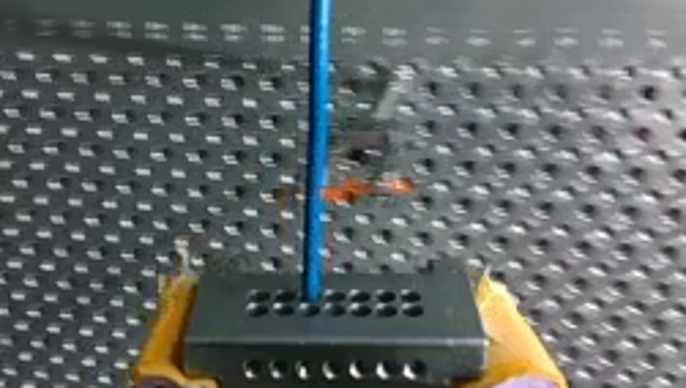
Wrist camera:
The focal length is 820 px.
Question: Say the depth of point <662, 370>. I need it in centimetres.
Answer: About 43.3 centimetres.

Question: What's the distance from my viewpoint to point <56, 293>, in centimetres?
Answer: About 47.4 centimetres.

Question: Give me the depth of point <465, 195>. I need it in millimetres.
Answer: About 417 millimetres.

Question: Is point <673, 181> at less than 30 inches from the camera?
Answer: Yes.

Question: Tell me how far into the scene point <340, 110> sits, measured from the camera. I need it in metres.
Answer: About 0.412 metres.

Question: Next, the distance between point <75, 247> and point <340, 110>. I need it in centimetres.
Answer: About 17.2 centimetres.

